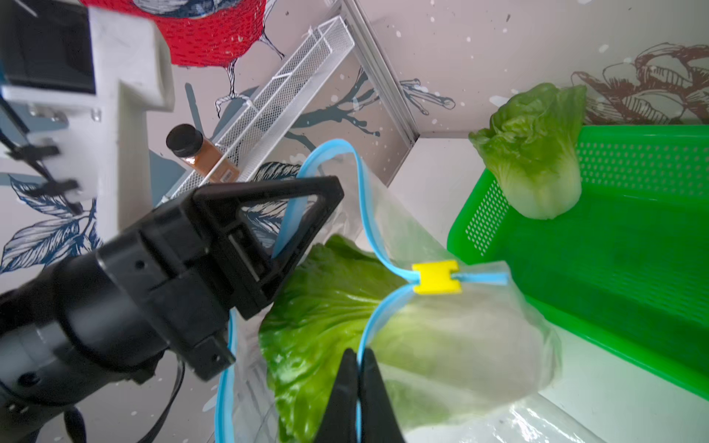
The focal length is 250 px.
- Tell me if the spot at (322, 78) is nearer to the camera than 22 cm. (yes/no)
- no
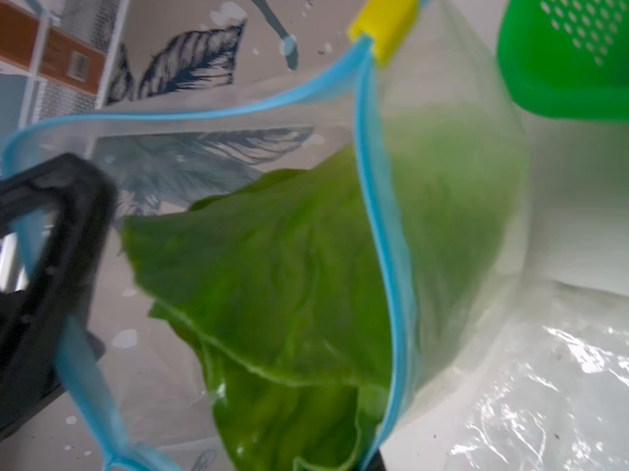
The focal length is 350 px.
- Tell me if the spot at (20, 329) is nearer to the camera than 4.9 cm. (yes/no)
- no
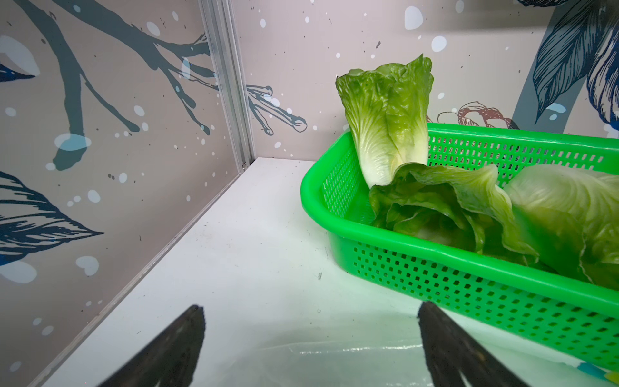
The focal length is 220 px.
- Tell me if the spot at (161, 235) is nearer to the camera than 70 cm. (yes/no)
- yes
